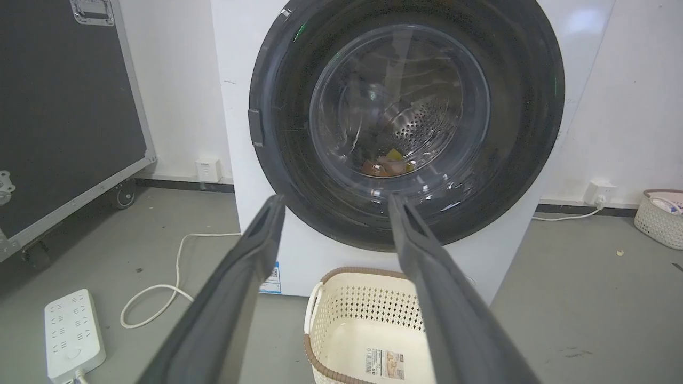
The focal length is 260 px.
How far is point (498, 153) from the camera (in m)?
0.44
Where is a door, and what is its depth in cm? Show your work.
Location: (525, 107)
Opposite edges: (251, 125), (559, 125)
Span in pixels = 559 − 251 = 308 px
Real span ≈ 48.8 cm
Depth = focal length × real span ÷ span in pixels = 260 × 48.8 ÷ 308 = 41.2 cm
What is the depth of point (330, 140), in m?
0.51
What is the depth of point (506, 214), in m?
0.52
